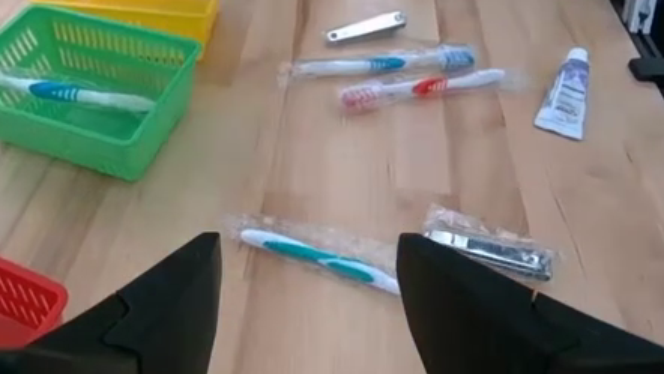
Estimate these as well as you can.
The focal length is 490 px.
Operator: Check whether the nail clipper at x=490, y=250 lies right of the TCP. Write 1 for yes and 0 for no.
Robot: 1
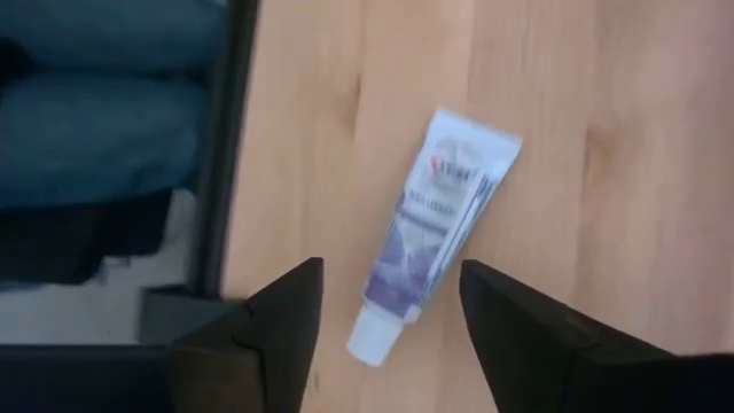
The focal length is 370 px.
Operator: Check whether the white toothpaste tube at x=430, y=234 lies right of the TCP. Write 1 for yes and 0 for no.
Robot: 1
